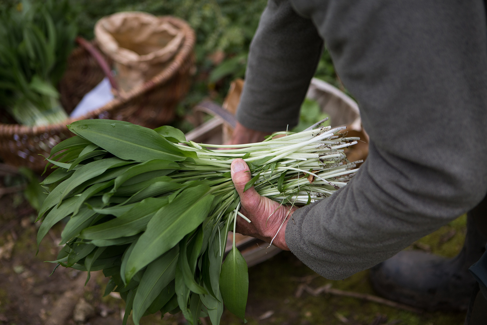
Find the distance between the basket handle at pixel (99, 61) and the camera.
Options: 73.0 cm | 110.7 cm
Answer: 110.7 cm
How wide should I open the fingers to get around the green ramson leaf at pixel (128, 140)?
Options: 6.8 cm | 3.2 cm | 4.6 cm
Answer: 4.6 cm
Which one is closer to the lens, the green ramson leaf at pixel (128, 140) or the fallen branch at pixel (353, 295), in this image?
Options: the fallen branch | the green ramson leaf
Answer: the green ramson leaf
